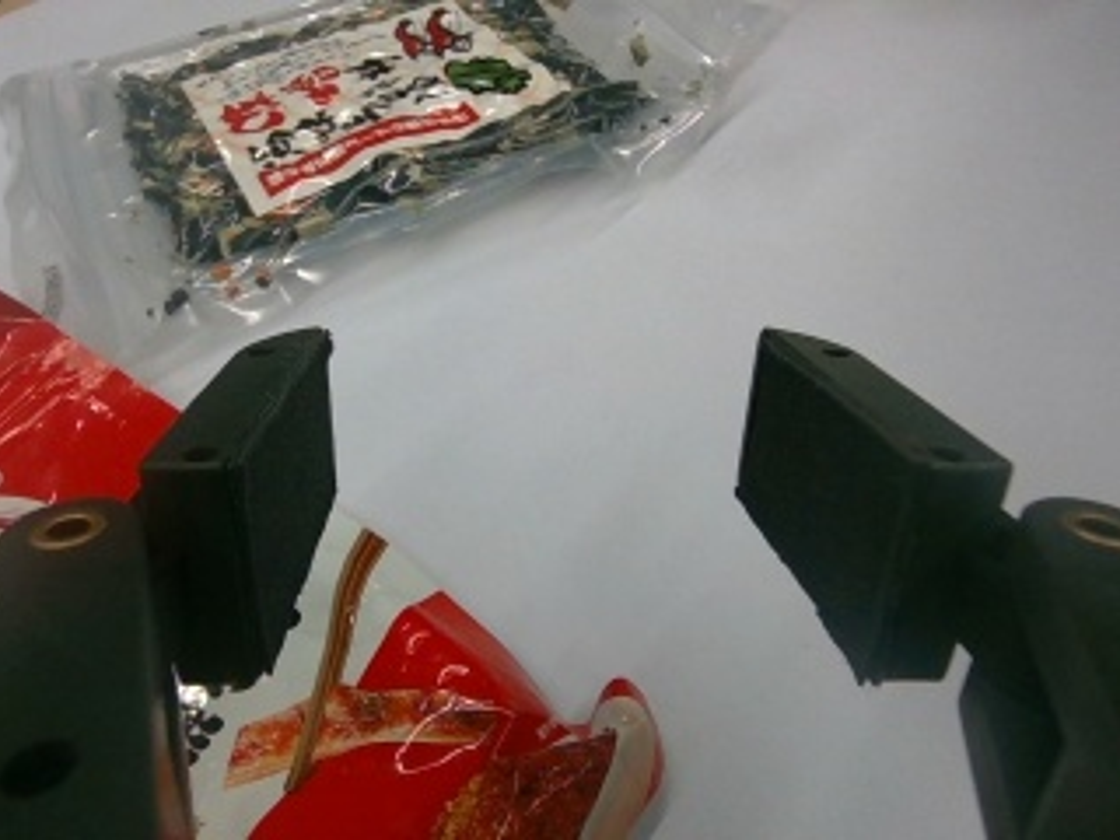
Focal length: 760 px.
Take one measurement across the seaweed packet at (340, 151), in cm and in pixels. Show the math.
Actual size ≈ 29.3 cm
Opposite edges: (14, 233), (758, 48)
Apparent size = √((758 - 14)² + (233 - 48)²) = 767 px
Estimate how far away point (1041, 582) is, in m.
0.066
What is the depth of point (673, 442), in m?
0.194
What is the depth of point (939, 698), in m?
0.153
